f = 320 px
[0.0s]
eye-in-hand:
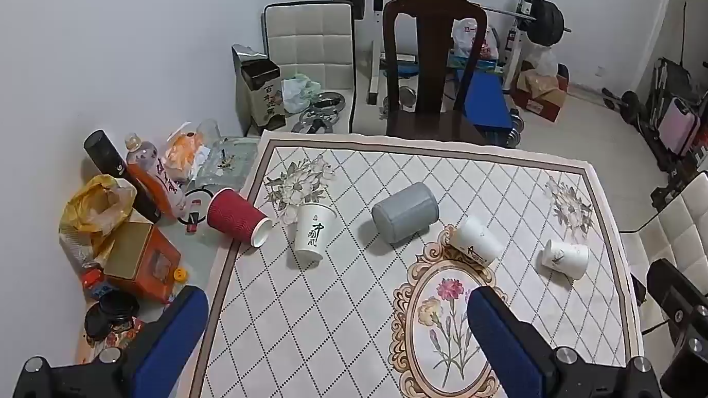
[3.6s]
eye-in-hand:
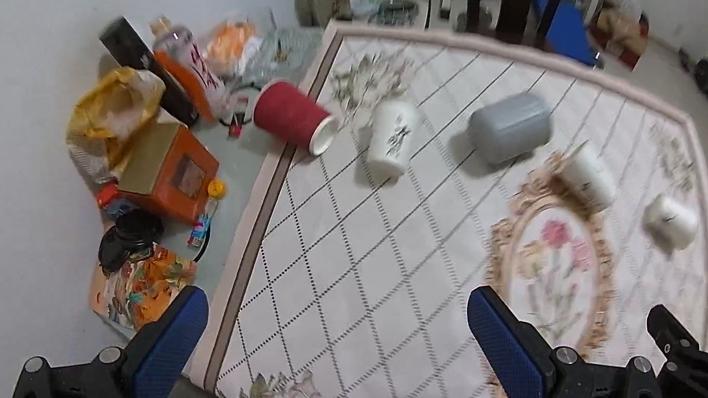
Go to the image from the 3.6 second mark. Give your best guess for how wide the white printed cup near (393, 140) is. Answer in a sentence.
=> The span of the white printed cup near (393, 140) from edge to edge is 5.5 centimetres.
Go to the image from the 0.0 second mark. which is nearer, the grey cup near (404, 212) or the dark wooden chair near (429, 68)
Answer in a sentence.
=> Depth-wise, of the grey cup near (404, 212) and the dark wooden chair near (429, 68), the nearer is the grey cup.
